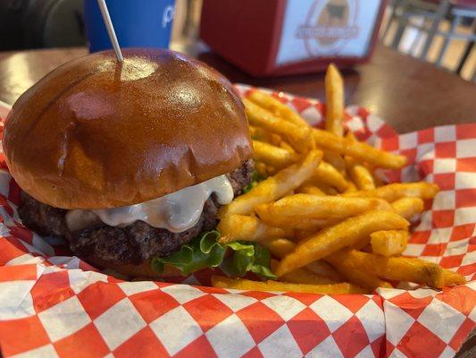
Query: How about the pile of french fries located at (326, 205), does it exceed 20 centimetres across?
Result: no
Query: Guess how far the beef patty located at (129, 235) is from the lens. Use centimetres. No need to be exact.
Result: 31 centimetres
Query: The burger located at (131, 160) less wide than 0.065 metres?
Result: no
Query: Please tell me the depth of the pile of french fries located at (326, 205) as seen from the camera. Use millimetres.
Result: 325 millimetres
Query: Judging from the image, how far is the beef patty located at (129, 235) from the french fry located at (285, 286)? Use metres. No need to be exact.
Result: 0.07 metres
